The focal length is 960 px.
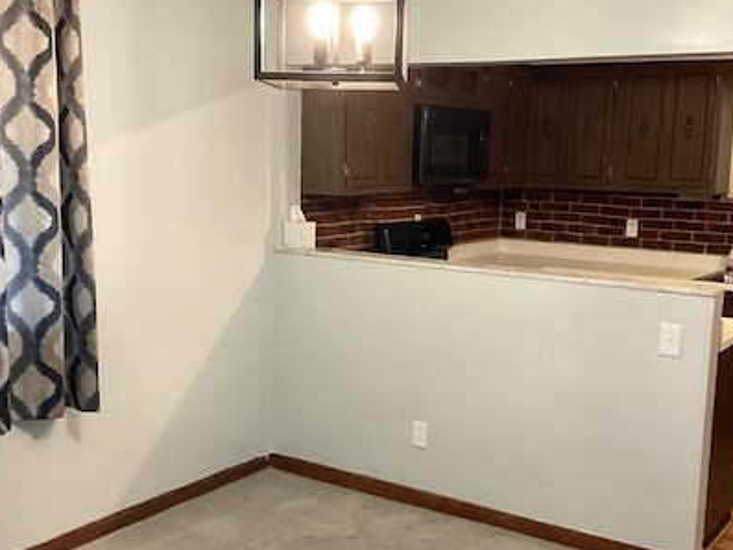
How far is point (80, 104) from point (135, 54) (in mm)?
464

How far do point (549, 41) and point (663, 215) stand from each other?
2506 millimetres

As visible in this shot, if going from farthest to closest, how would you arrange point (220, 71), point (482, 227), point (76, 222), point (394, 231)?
point (482, 227) > point (394, 231) > point (220, 71) > point (76, 222)

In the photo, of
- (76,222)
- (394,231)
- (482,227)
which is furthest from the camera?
(482,227)

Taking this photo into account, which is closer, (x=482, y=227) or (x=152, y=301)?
(x=152, y=301)

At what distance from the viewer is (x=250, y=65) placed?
434 cm

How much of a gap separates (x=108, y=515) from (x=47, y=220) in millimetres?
1302

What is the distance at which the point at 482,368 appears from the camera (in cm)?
410

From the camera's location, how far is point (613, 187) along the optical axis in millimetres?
5967

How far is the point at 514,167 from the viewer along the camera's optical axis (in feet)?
20.0

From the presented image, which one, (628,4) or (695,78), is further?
(695,78)

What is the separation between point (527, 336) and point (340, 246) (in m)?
1.40

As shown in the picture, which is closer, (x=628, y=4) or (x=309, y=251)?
(x=628, y=4)

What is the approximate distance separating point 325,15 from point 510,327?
2.05m

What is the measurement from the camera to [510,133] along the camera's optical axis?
599 centimetres

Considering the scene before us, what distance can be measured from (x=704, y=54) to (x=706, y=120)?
208 centimetres

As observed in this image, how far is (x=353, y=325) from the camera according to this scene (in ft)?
14.6

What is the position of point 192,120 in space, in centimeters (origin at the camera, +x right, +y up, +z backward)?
(-74, 65, -408)

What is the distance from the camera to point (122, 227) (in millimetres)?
3801

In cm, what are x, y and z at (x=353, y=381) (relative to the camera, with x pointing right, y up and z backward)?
(-6, -50, -447)

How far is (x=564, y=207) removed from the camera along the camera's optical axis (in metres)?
6.44

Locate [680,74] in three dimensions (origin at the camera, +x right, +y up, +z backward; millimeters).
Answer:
(1836, 1170, -5639)

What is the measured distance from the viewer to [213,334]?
434 centimetres
